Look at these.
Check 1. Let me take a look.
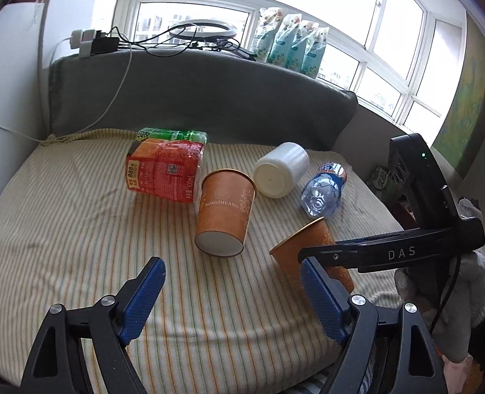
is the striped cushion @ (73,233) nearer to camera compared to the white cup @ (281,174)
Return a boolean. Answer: True
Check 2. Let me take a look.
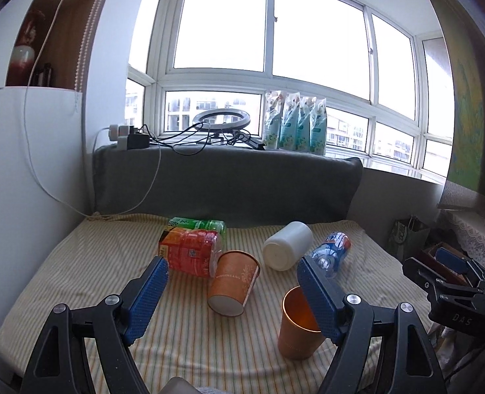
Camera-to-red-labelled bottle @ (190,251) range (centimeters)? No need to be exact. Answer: About 30 cm from the camera.
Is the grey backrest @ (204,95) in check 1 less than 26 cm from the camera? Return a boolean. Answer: False
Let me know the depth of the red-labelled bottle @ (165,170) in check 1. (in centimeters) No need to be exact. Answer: It's about 22 cm away.
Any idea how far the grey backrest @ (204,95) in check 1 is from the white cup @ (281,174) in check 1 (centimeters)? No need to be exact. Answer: 26 cm or so.
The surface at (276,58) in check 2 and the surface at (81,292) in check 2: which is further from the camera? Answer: The surface at (276,58) in check 2 is the farther one.
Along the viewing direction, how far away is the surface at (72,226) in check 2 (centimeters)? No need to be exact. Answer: I'd estimate 43 cm.
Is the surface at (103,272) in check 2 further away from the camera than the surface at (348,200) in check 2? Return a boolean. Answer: False
